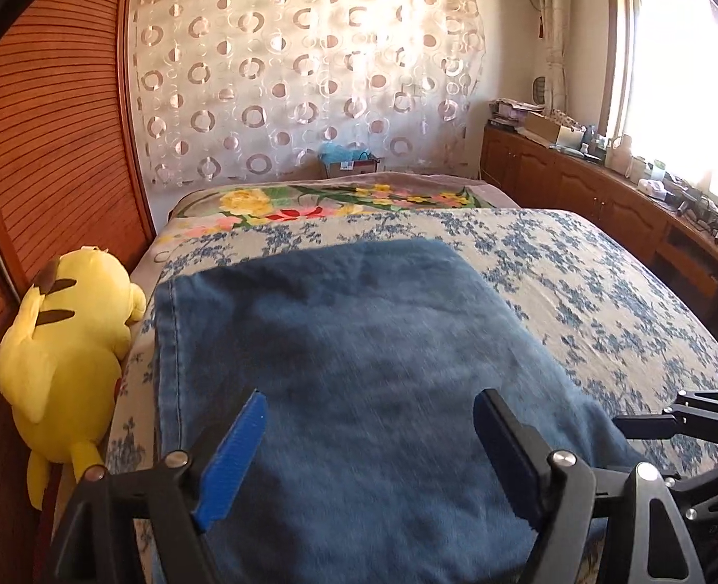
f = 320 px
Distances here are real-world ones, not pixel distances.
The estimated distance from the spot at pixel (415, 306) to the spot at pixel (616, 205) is 152.0 centimetres.
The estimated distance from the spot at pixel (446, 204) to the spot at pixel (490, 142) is 123.1 centimetres.
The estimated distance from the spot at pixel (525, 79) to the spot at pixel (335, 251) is 253.8 centimetres.
